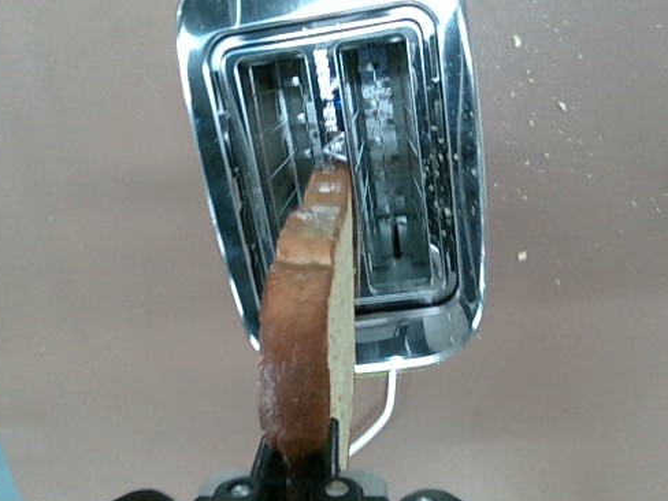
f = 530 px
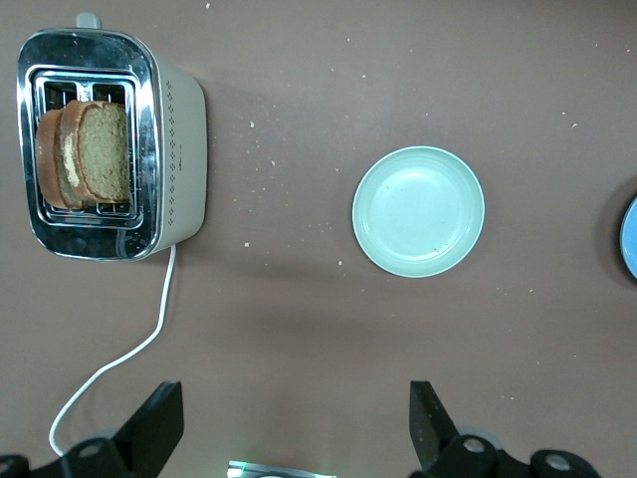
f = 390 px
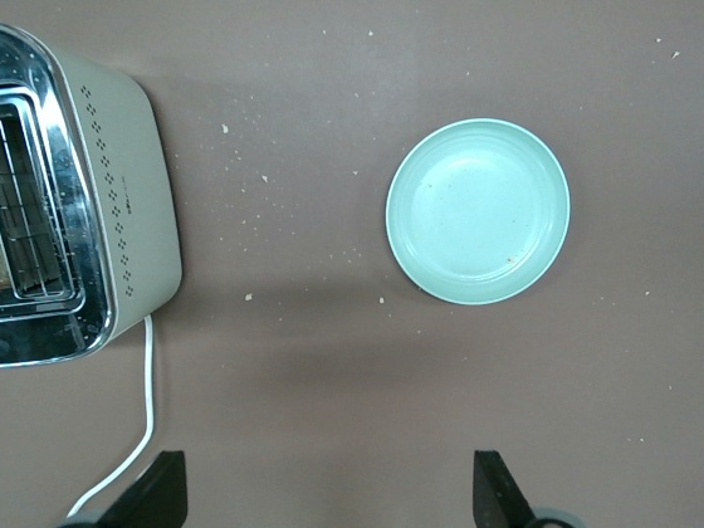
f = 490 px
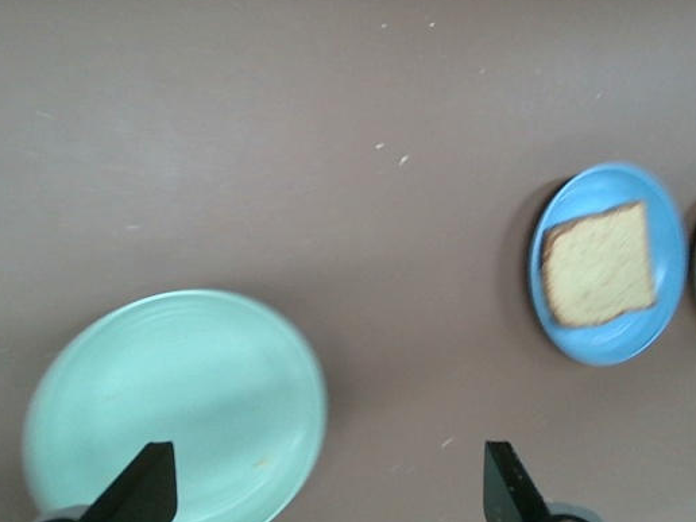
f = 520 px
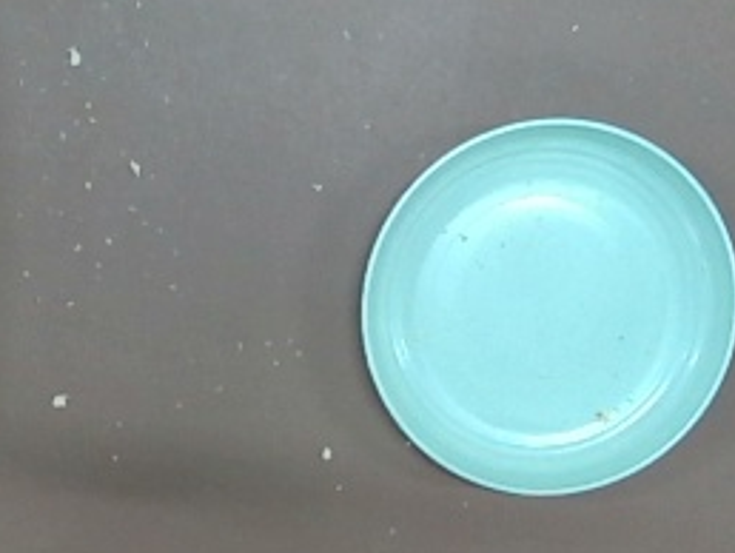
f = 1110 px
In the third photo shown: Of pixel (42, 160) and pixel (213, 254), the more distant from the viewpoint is pixel (213, 254).
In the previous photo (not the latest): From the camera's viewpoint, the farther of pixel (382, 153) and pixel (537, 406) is pixel (537, 406).
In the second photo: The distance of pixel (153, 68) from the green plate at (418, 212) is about 402 mm.
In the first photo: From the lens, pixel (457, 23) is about 257 mm away.
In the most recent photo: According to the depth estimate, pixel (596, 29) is 602 mm from the camera.
